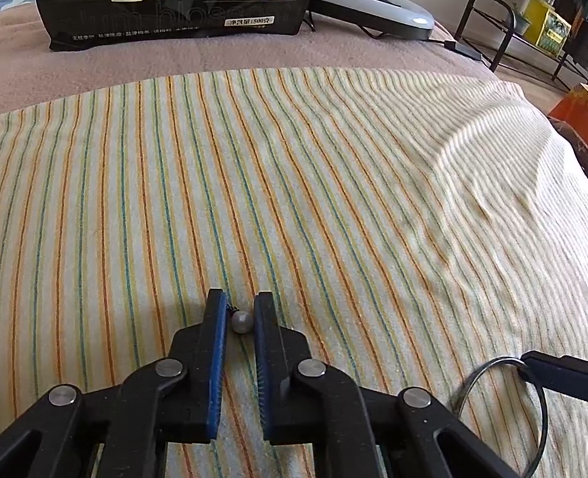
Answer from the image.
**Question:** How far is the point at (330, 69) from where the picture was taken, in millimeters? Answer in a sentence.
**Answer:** In camera coordinates, the point at (330, 69) has a depth of 232 millimeters.

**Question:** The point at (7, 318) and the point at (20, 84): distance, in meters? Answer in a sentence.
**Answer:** In the real scene, the point at (7, 318) and the point at (20, 84) are separated by 0.181 meters, point to point.

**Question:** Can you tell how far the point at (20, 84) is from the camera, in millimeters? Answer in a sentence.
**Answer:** Looking through the camera, the point at (20, 84) is about 166 millimeters away.

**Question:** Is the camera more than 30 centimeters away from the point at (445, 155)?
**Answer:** no

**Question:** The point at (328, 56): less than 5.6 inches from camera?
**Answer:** no

